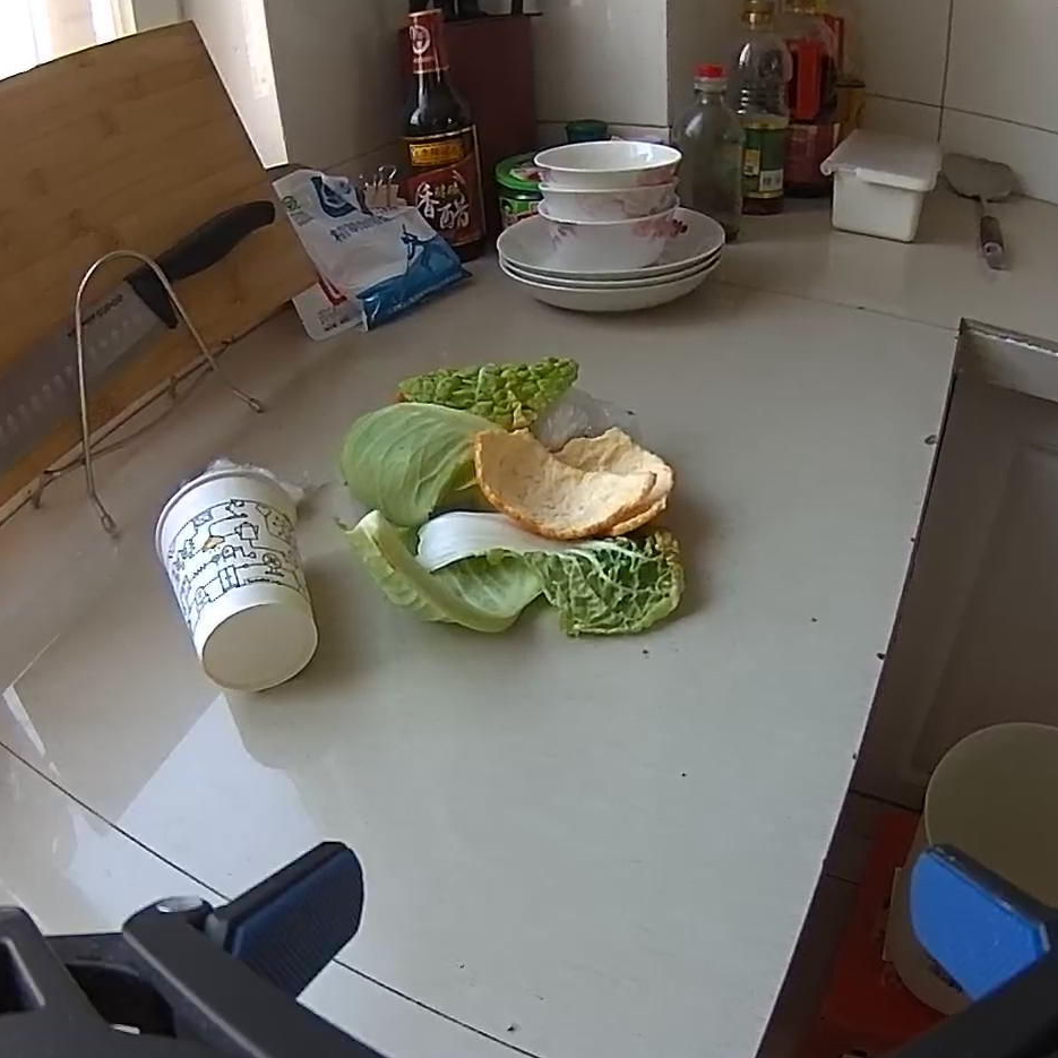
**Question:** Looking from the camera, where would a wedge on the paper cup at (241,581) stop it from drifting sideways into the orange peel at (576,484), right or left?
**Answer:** Right

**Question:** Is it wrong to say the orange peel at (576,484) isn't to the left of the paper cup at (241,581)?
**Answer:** No

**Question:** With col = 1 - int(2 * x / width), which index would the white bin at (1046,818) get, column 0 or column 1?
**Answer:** Column 0

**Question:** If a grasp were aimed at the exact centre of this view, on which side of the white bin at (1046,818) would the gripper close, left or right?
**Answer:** Left

